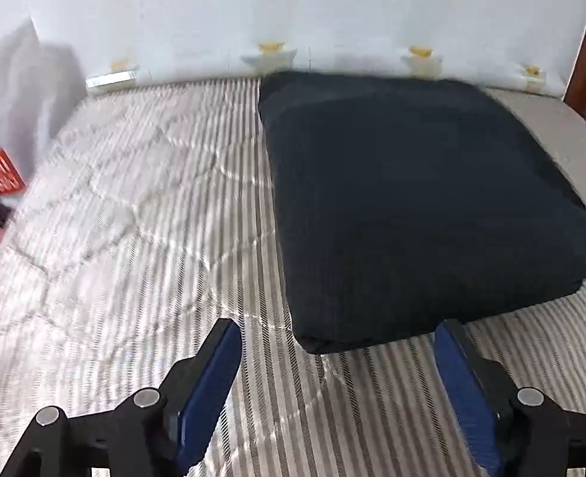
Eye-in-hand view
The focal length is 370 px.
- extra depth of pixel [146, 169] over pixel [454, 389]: 284 millimetres
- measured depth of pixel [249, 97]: 483 millimetres
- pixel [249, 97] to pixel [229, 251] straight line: 283 millimetres
